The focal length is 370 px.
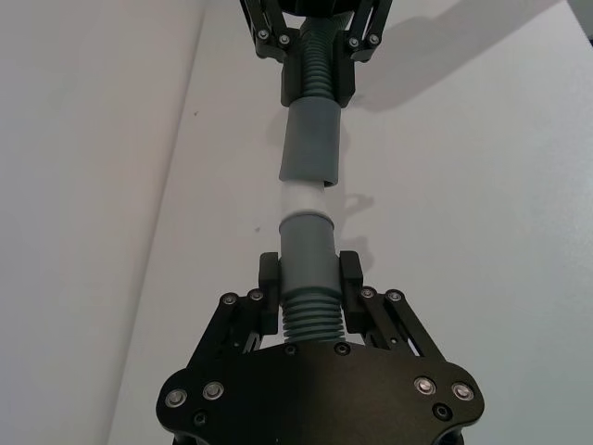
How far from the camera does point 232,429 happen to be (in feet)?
0.273

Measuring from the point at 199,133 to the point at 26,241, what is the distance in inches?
10.49

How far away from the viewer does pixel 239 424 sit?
8.4 cm

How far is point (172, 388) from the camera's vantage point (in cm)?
9.3

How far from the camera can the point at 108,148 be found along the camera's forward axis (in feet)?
1.428

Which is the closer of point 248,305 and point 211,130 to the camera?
point 248,305

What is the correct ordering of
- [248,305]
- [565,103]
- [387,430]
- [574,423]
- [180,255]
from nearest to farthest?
[387,430] → [248,305] → [574,423] → [565,103] → [180,255]

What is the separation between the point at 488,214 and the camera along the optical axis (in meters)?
0.277

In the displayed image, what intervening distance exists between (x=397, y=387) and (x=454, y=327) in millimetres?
169

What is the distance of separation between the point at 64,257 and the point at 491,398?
0.374m

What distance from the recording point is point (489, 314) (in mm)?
241

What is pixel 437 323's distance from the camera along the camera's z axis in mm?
251

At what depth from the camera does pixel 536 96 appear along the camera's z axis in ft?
0.996

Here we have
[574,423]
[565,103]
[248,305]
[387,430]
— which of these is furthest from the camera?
[565,103]

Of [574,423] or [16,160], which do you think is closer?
[574,423]

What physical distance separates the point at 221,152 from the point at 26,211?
0.731 feet

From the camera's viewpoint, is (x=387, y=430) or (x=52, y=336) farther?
(x=52, y=336)

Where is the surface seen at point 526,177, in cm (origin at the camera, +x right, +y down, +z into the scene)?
(17.7, -3.6, 27.7)

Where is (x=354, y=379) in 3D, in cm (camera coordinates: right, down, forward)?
(1.6, 4.3, 10.0)

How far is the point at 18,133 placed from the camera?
0.336 metres

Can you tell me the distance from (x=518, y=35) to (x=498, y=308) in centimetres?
26.6

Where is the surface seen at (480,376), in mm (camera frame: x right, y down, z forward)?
(114, 94, 223)
